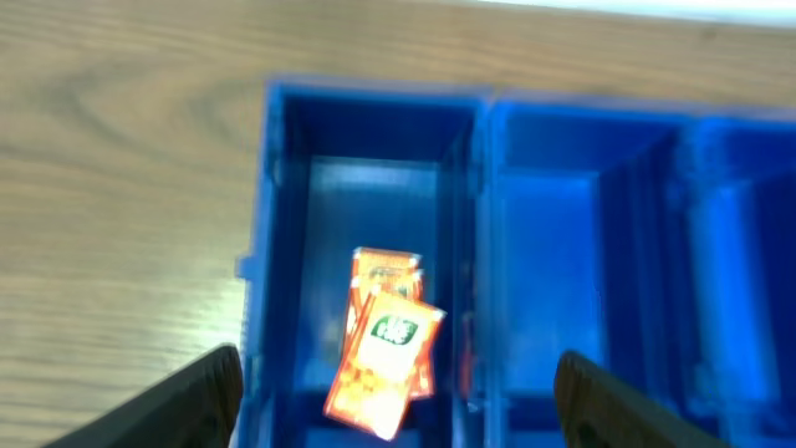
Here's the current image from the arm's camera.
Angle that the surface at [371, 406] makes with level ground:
13°
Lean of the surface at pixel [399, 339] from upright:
74°
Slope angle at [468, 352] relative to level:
88°
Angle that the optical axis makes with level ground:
78°
